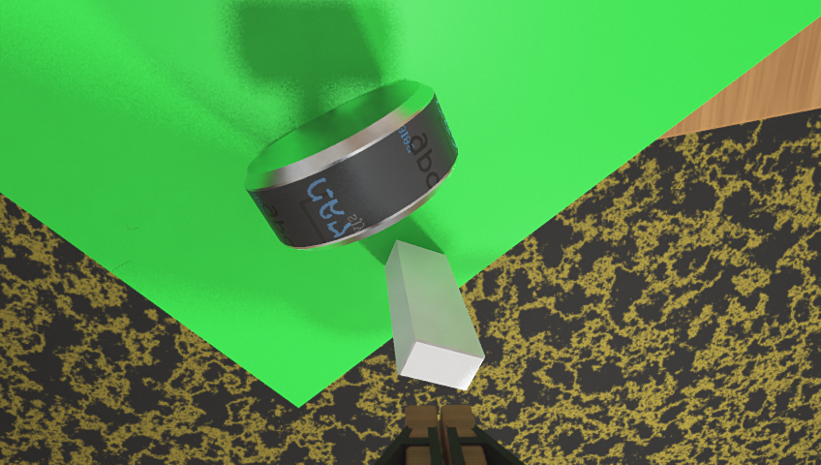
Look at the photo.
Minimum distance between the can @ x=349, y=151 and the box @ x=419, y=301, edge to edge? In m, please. 0.043 metres
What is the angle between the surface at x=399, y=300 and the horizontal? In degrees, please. 90°
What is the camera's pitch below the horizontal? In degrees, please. 64°
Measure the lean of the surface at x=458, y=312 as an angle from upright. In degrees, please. 0°
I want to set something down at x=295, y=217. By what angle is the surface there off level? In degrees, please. 32°
